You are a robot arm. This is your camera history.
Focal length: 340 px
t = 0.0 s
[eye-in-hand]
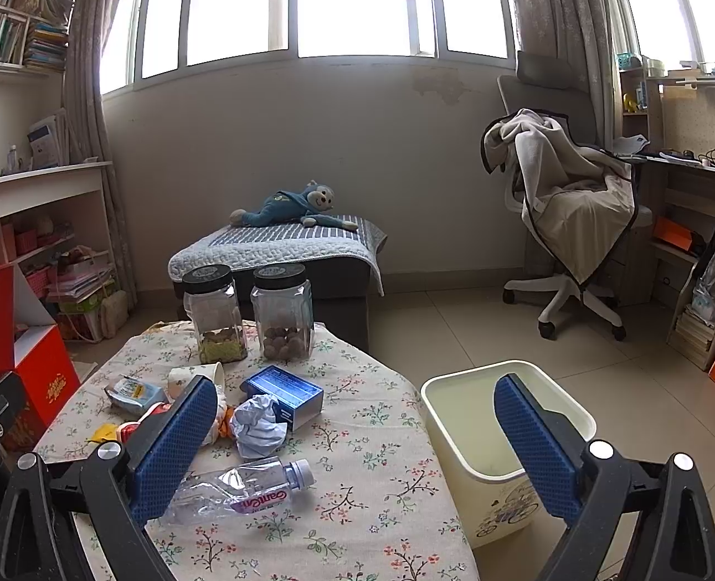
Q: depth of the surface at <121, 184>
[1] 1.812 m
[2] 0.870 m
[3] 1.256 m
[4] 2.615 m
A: [3] 1.256 m
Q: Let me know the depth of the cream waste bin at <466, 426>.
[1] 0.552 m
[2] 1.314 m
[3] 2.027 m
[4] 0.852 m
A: [1] 0.552 m
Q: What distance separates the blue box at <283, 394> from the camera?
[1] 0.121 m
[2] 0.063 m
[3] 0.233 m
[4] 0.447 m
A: [4] 0.447 m
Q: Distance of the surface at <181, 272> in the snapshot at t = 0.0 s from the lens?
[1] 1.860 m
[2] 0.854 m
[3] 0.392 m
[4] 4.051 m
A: [2] 0.854 m
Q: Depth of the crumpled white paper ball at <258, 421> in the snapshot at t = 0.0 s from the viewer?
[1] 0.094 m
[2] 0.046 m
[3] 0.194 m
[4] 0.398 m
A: [4] 0.398 m
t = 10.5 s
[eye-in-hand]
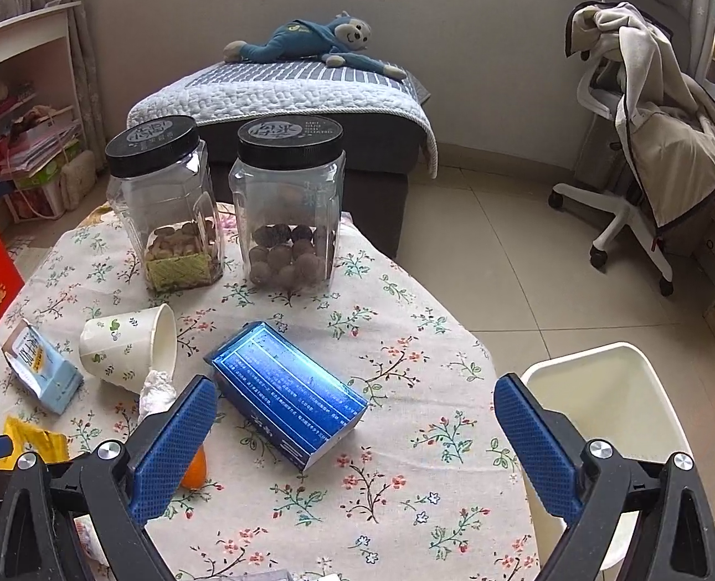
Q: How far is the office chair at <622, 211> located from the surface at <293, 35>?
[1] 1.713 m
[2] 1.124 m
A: [2] 1.124 m
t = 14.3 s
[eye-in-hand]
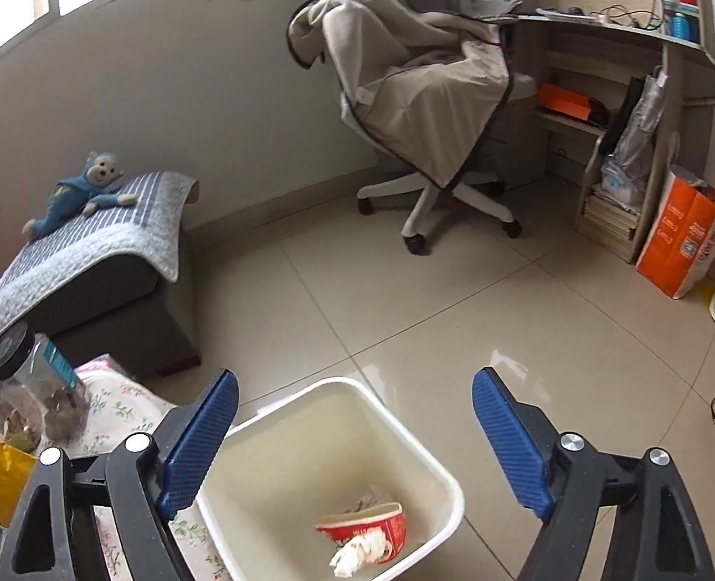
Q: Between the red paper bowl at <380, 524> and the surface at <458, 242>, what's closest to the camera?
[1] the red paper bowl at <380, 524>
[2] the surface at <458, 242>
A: [1] the red paper bowl at <380, 524>
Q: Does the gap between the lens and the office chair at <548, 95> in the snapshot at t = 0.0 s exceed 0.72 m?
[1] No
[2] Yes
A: [2] Yes
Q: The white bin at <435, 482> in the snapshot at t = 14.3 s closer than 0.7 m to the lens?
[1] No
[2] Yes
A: [2] Yes
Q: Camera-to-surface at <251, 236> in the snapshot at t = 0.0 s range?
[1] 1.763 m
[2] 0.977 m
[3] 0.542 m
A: [2] 0.977 m
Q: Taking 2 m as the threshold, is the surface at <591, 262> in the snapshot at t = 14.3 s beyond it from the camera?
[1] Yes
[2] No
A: [2] No
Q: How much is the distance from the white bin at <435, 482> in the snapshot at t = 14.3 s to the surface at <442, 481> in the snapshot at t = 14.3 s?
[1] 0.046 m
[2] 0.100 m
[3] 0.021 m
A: [3] 0.021 m
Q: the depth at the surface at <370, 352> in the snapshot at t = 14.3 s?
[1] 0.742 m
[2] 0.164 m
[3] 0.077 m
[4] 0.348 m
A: [1] 0.742 m
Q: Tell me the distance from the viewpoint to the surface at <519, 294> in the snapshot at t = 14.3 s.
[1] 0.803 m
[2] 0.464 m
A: [1] 0.803 m
